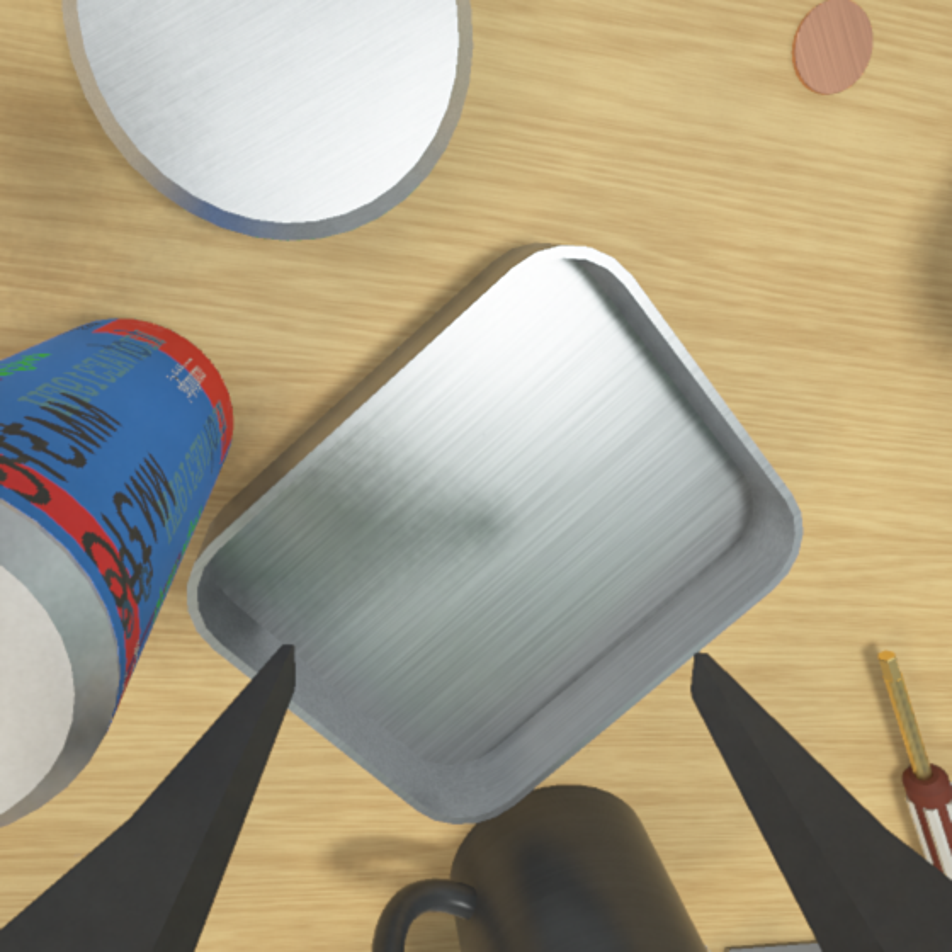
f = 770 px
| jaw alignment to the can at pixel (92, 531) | 2.2in to the left, then 1.7in up |
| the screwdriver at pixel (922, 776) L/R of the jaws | Right |
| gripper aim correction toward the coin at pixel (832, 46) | 3.8in to the right, then 5.3in up |
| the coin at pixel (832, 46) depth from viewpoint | 8.4in |
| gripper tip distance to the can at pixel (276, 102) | 5.0in |
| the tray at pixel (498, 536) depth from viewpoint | 9.5in |
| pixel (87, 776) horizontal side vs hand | Left |
